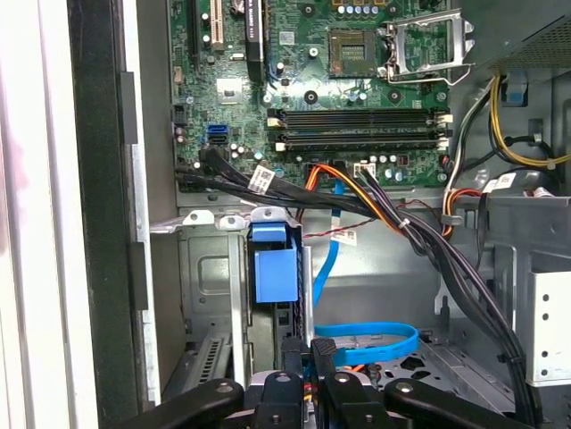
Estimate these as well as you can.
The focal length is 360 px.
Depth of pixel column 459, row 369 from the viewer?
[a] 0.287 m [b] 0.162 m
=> a
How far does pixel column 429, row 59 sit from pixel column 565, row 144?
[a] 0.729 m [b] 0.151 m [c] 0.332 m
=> b
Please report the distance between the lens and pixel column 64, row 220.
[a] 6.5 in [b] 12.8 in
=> b
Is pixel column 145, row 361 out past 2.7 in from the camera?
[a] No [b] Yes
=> b
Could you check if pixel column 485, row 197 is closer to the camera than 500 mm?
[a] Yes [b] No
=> a
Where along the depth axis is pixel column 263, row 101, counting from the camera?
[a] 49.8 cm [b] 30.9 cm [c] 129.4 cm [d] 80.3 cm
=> b
